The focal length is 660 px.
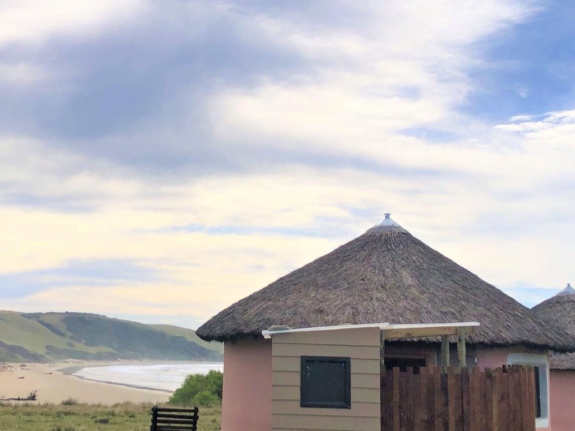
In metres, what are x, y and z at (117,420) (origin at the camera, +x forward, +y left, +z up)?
(22.69, 5.90, -7.10)

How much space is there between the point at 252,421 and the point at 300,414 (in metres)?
4.32

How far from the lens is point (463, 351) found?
10.3 m

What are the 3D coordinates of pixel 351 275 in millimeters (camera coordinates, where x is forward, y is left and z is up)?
(13879, -1341, -1256)

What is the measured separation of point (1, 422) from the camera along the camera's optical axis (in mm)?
20774

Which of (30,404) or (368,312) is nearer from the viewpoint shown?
(368,312)

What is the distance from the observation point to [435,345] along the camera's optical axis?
12320mm

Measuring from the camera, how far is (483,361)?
1278cm

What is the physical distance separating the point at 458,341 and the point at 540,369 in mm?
4395

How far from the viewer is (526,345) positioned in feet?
42.7

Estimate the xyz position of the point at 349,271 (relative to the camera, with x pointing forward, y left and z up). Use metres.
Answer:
(14.10, -1.32, -1.20)

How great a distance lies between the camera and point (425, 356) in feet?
40.9

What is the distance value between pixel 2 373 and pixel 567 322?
186ft

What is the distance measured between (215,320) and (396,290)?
4.22 meters

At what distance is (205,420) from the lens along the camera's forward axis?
2431 cm

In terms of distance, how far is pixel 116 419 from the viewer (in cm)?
2299

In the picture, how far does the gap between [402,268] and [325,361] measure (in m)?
5.39

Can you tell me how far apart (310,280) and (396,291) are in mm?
2027

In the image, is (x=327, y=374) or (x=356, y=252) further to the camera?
(x=356, y=252)

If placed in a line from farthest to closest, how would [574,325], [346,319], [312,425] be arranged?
[574,325]
[346,319]
[312,425]

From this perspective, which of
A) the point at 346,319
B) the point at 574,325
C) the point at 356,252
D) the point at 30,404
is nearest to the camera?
the point at 346,319

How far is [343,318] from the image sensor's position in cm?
1210
